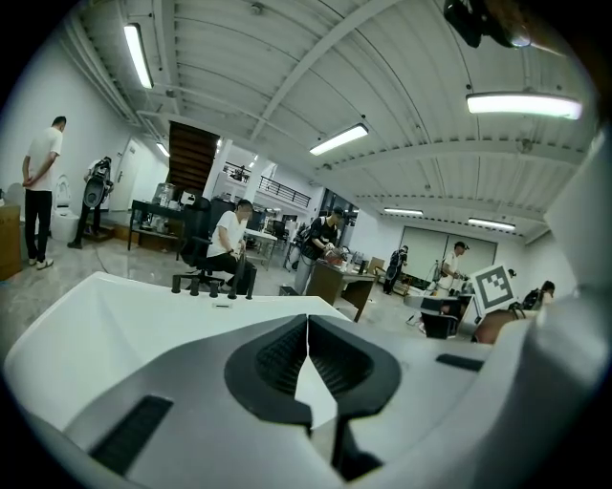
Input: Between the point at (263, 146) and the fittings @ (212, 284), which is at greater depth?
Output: point at (263, 146)
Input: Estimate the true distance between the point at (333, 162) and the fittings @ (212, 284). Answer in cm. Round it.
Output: 356
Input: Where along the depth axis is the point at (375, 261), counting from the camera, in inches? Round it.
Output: 205
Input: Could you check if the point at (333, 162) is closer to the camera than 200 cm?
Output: nope
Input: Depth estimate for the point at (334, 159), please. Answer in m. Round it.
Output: 3.04
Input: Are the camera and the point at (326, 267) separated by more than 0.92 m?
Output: yep
